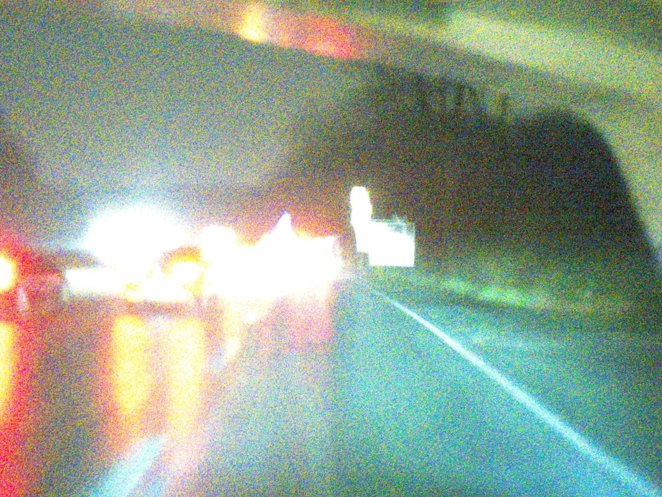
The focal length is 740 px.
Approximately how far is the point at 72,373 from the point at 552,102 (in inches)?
501

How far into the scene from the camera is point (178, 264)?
15385mm

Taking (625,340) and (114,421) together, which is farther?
(625,340)

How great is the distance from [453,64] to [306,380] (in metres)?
9.14

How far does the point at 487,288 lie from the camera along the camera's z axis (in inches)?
996

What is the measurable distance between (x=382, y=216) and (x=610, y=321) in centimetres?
2487

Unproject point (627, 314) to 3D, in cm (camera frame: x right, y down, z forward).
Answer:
(776, 163, 1915)

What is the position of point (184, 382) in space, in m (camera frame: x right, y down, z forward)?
(-1.60, 1.39, 8.14)

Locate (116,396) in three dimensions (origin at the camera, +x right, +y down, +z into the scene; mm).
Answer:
(-2151, 1410, 7494)

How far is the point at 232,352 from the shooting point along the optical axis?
10.5 meters

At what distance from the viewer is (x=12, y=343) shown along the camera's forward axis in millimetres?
11368

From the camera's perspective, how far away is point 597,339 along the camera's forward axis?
13.3m

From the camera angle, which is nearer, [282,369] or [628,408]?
[628,408]

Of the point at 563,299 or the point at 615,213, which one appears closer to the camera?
the point at 563,299

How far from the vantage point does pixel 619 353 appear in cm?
1211

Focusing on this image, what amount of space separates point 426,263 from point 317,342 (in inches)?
1045

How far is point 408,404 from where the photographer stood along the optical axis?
715cm

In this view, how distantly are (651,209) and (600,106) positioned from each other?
302 centimetres

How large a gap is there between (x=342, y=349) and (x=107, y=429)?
5.02 meters

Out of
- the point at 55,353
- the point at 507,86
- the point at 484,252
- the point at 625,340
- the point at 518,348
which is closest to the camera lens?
the point at 55,353

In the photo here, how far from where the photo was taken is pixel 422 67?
15882mm

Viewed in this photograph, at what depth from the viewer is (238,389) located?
7.90 m

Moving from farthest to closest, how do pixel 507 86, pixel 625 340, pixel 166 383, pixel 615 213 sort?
pixel 615 213 > pixel 507 86 > pixel 625 340 > pixel 166 383
